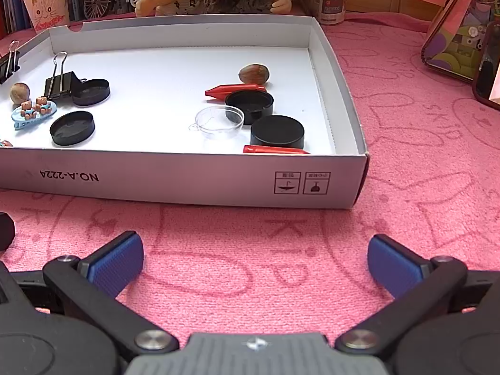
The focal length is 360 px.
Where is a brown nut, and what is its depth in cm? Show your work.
Location: (253, 74)
Opposite edges: (238, 74), (269, 74)
Size in pixels = 269 − 238 = 31 px
Real size ≈ 2.4 cm
Depth = focal length × real size / size in pixels = 360 × 2.4 / 31 = 27.9 cm
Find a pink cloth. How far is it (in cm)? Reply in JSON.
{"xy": [464, 181], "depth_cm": 19.6}
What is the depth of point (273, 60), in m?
0.320
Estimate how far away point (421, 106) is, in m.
0.268
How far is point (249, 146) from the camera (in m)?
0.203
